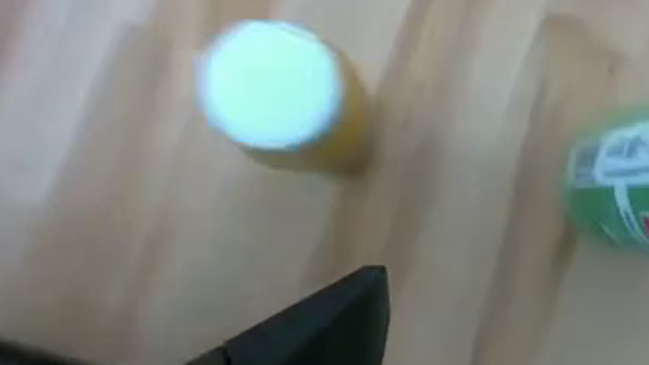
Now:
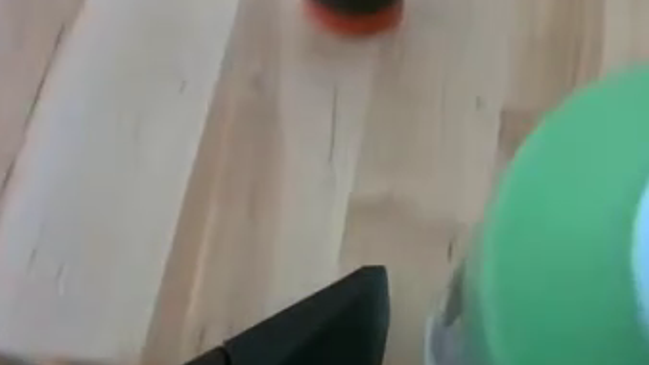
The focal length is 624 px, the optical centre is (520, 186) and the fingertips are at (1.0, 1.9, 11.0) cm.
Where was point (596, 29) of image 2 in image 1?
out of view
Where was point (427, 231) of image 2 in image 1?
[597, 52]
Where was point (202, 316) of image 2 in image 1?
[423, 73]
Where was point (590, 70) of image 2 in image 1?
out of view
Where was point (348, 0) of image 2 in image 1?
out of view
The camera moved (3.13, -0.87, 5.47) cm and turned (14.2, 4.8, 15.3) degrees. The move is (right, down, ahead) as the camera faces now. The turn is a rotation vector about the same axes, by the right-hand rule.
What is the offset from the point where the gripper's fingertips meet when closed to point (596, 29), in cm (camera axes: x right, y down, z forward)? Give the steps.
In image 1: out of view, so can't triangulate
Depth by eye ≈ 22.8 cm
Right of the camera = (x - centre x) × depth / focal length = (596 - 520) × 22.8 / 624 = 2.8 cm
Down from the camera = (y - centre y) × depth / focal length = (29 - 186) × 22.8 / 624 = -5.7 cm
Offset = (right, down, depth) - fingertips = (2.8, -5.7, 22.8) - (1.0, 1.9, 11.0) = (1.8, -7.6, 11.8) cm
If I closed now, would that point be between the fingertips? no
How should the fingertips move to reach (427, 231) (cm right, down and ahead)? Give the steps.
In image 1: (597, 52)
Lens distortion: small
Corrected for the turn = (597, 52) rotated by (-14.2, -4.8, -15.3) degrees = (527, 199)
Disparity in x = 527 - 427 = 100 px
Pixels from centre = 527 - 520 = 7 px
Depth = (focal length × move right - pixels from centre × move ahead) / disparity = (624 × 3.13 - 7 × 5.47) / 100 = (1953.12 - 38.29) / 100 = 1914.83 / 100 = 19.1 cm
Right of the camera = (x - centre x) × depth / focal length = (427 - 520) × 19.1 / 624 = -2.8 cm
Down from the camera = (y - centre y) × depth / focal length = (231 - 186) × 19.1 / 624 = 1.4 cm
Offset = (right, down, depth) - fingertips = (-2.8, 1.4, 19.1) - (1.0, 1.9, 11.0) = (-3.8, -0.5, 8.1) cm
If I closed now, would that point be between the fingertips? no
